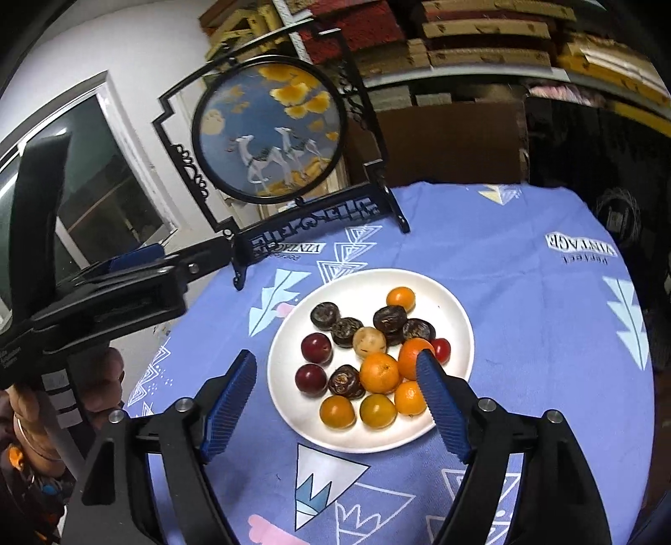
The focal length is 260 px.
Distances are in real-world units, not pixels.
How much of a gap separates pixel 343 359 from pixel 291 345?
7.6 cm

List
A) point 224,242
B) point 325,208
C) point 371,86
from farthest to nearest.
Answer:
point 371,86 > point 325,208 > point 224,242

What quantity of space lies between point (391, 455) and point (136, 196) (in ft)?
5.062

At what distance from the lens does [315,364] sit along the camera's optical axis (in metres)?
0.324

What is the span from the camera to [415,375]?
9.36 inches

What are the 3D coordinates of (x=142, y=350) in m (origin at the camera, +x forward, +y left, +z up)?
(1.001, 0.983, -0.330)

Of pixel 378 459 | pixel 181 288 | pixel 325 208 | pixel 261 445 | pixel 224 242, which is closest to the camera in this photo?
pixel 181 288

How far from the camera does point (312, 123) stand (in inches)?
15.89

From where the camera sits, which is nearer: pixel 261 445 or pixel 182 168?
pixel 261 445

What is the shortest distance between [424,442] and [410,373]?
78 mm

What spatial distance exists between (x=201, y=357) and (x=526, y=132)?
124.3 cm

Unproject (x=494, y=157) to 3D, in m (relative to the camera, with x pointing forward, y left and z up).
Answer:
(0.835, -0.656, 0.532)

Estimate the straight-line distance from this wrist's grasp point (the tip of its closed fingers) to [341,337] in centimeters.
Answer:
19.3

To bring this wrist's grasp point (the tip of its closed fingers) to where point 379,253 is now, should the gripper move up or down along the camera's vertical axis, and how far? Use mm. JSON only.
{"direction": "up", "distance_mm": 94}

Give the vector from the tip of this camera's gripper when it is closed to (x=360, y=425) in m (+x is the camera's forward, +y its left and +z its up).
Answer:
(0.121, -0.024, -0.115)

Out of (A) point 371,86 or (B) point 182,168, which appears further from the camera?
(A) point 371,86

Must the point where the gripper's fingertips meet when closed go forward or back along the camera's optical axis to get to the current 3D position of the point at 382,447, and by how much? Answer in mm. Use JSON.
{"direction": "forward", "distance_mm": 74}

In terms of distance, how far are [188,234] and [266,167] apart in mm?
1066

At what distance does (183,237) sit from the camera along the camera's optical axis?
1241mm

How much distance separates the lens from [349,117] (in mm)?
418

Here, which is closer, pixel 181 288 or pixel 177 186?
pixel 181 288

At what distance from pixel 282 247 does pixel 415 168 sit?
0.787 m

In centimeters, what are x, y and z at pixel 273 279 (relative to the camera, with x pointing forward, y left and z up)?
(51.3, 12.9, 1.2)

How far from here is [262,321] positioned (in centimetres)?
43.6

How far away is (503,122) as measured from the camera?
2.353 feet

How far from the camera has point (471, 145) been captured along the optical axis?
852 millimetres

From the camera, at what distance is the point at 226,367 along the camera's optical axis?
15.07 inches
